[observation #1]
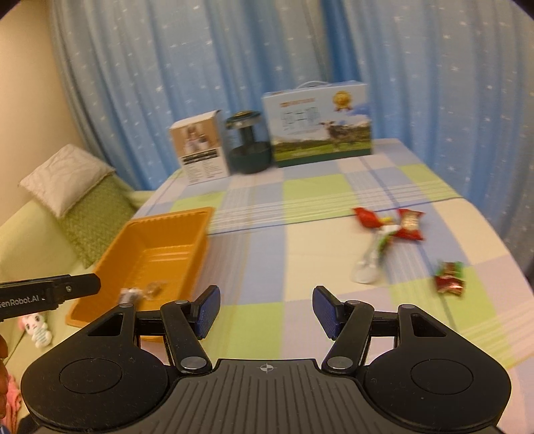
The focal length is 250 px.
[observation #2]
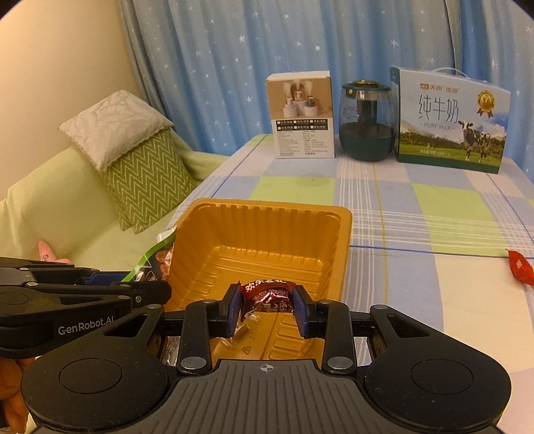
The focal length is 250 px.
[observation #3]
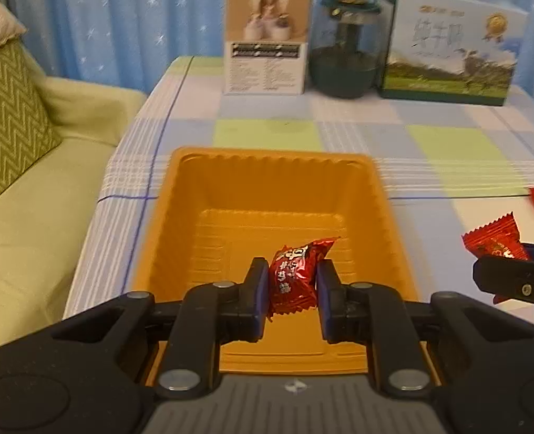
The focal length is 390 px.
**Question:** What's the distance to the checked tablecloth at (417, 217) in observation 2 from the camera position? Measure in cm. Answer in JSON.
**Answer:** {"answer_cm": 33.3}

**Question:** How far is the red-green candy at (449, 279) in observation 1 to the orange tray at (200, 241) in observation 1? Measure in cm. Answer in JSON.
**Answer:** {"answer_cm": 37.0}

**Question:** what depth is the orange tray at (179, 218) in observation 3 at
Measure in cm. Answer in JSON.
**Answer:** {"answer_cm": 36.6}

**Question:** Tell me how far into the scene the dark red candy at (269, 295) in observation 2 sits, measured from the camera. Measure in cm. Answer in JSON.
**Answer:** {"answer_cm": 13.8}

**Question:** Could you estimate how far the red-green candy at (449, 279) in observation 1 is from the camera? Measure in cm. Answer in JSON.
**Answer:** {"answer_cm": 26.8}

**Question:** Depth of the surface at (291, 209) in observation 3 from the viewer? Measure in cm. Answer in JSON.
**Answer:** {"answer_cm": 42.8}

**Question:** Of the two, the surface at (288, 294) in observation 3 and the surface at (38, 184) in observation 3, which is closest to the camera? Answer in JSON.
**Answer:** {"answer": "surface at (288, 294) in observation 3"}

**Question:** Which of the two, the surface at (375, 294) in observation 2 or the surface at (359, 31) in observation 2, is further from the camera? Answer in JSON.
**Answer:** {"answer": "surface at (359, 31) in observation 2"}

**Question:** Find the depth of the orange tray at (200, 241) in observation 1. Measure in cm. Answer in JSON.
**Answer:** {"answer_cm": 38.0}

